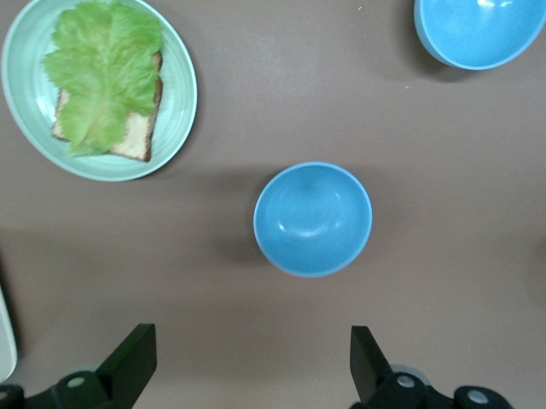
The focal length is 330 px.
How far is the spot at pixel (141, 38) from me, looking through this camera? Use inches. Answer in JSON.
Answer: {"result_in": 13.2}
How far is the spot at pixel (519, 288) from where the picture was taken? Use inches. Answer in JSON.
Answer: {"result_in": 18.6}
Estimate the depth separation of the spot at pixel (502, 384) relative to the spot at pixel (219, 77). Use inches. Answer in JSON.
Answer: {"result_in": 5.3}
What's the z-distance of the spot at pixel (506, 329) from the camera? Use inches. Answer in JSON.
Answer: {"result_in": 19.2}
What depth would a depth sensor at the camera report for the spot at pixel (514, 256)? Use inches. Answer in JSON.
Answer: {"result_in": 18.0}
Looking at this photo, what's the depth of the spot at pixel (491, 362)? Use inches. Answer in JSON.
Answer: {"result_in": 19.8}
